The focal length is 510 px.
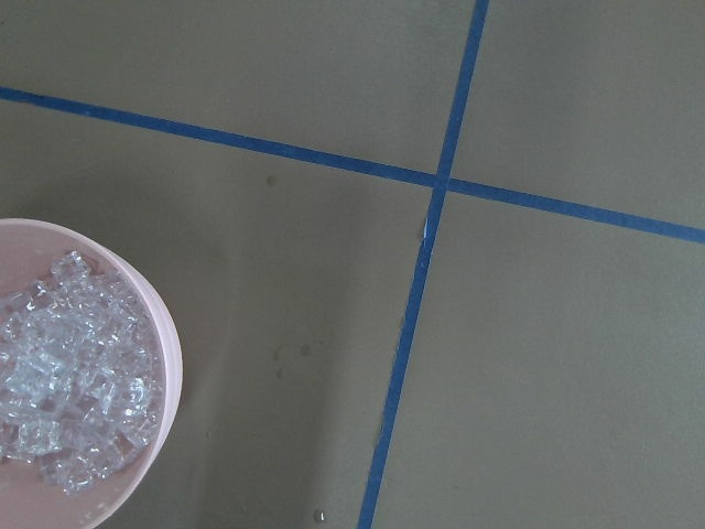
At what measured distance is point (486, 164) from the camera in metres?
0.390

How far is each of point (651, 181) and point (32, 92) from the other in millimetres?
495

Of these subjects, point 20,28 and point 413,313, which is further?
point 20,28

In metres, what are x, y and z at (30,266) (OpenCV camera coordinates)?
(-0.233, 0.002, 0.366)

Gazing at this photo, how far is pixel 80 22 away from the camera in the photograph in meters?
0.416

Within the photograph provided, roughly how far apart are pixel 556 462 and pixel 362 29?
0.362 m

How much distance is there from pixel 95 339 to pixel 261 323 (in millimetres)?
116

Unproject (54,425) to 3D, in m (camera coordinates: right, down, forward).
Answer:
(-0.206, 0.112, 0.349)

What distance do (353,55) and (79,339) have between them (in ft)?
0.956

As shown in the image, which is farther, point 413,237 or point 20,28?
point 20,28

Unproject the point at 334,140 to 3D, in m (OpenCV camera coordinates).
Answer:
(-0.015, -0.096, 0.398)

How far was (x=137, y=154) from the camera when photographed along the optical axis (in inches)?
16.08

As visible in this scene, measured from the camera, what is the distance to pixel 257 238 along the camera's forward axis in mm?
399

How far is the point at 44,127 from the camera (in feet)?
1.361

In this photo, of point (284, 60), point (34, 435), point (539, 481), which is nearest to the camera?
point (34, 435)

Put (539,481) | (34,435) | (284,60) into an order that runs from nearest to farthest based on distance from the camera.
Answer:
(34,435) → (539,481) → (284,60)

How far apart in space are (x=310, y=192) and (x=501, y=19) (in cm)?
20.0

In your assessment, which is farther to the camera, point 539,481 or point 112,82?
point 112,82

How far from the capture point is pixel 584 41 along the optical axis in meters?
0.388

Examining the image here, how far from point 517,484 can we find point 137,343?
0.296m

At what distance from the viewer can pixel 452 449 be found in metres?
0.383

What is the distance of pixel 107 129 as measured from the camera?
1.348ft

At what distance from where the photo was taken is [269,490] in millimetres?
391
